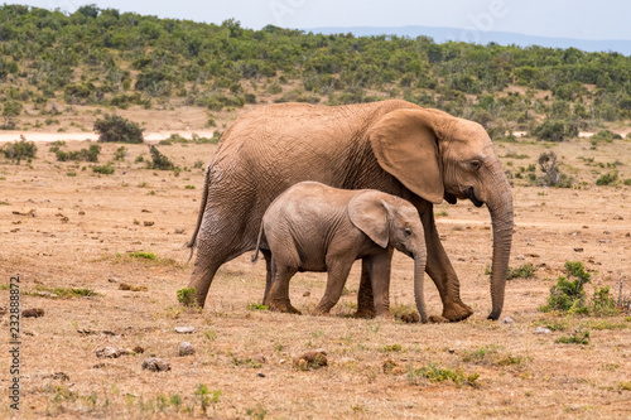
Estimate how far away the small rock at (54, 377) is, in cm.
694.9
